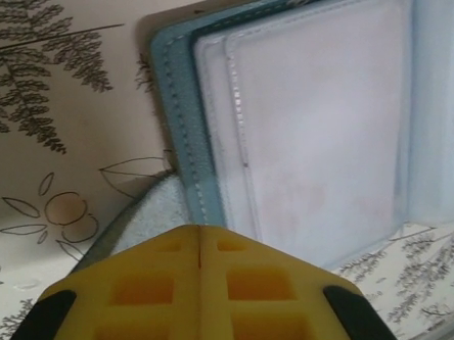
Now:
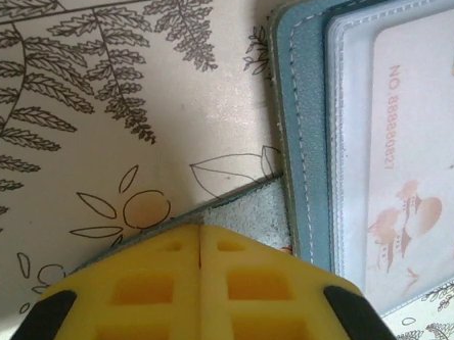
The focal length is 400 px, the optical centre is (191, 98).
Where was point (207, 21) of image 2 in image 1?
[98, 53]
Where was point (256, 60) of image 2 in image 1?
[146, 80]
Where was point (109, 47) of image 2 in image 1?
[17, 79]
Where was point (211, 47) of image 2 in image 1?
[104, 73]
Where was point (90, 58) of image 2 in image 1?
[1, 89]
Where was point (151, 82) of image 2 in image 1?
[56, 104]
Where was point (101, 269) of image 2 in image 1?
on the gripper
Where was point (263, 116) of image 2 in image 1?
[160, 126]
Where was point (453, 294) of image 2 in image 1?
[367, 268]
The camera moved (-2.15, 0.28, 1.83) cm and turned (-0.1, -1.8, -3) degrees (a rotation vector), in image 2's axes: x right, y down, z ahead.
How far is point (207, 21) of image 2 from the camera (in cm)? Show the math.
In image 1: (98, 53)
Lens distortion: small
Corrected for the turn = (98, 53) rotated by (0.1, 1.8, 3) degrees = (114, 48)
Shift in x = 114 - 207 = -93 px
Pixels from centre = 114 - 191 = -77 px
Depth = (focal length * move right - pixels from centre * move ahead) / shift = (400 * (-2.15) - (-77) * 1.83) / (-93) = (-860 - (-140.91)) / (-93) = -719.09 / (-93) = 7.7 cm
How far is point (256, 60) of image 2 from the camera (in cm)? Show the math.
In image 1: (146, 80)
Lens distortion: small
Corrected for the turn = (146, 80) rotated by (0.1, 1.8, 3) degrees = (160, 77)
Shift in x = 160 - 256 = -96 px
Pixels from centre = 160 - 191 = -31 px
Depth = (focal length * move right - pixels from centre * move ahead) / shift = (400 * (-2.15) - (-31) * 1.83) / (-96) = (-860 - (-56.73)) / (-96) = -803.27 / (-96) = 8.4 cm
